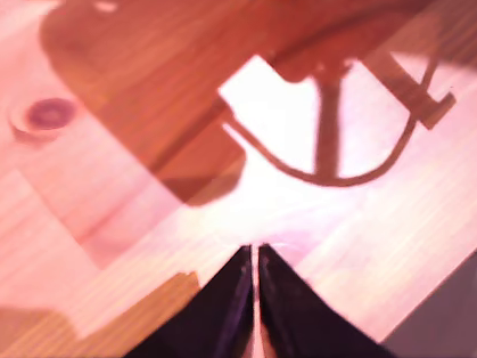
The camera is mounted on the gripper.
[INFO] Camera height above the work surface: 18.8 centimetres
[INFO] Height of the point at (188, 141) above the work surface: 0.0 centimetres
